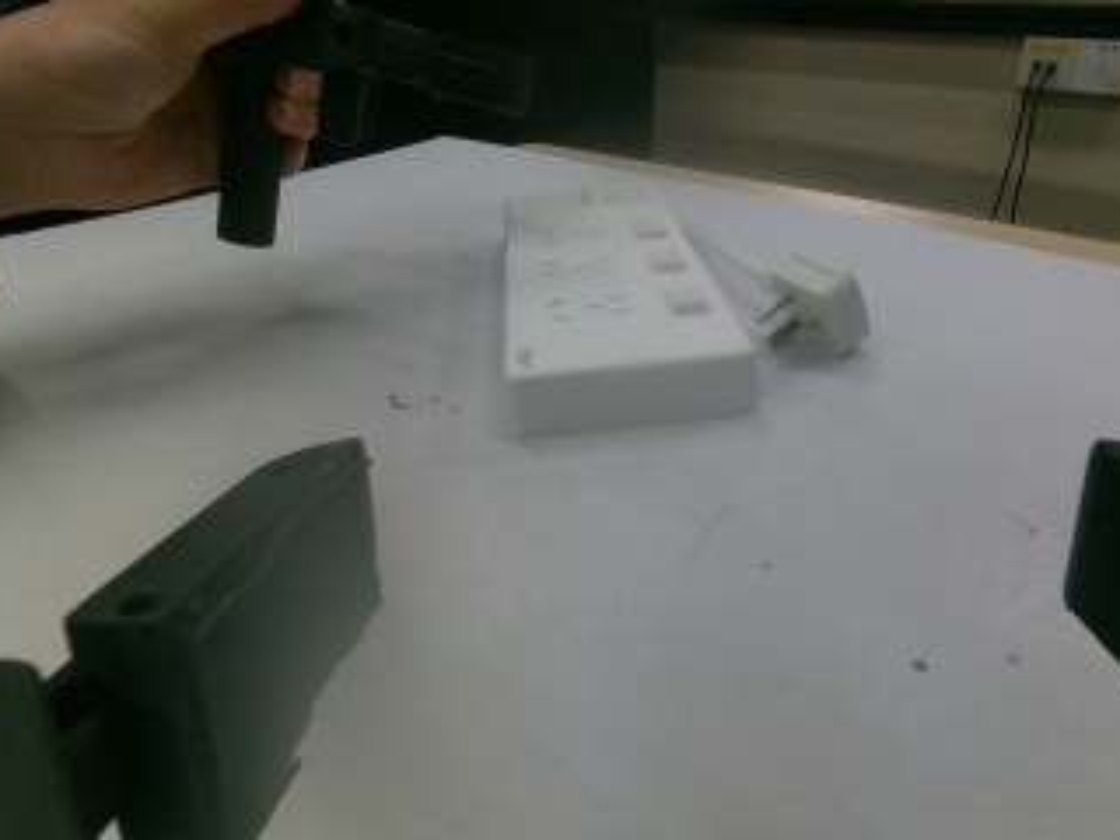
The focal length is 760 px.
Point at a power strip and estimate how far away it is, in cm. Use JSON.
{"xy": [628, 341], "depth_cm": 26.8}
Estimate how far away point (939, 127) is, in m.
1.406
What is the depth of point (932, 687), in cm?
17.0
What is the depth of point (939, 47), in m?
1.344
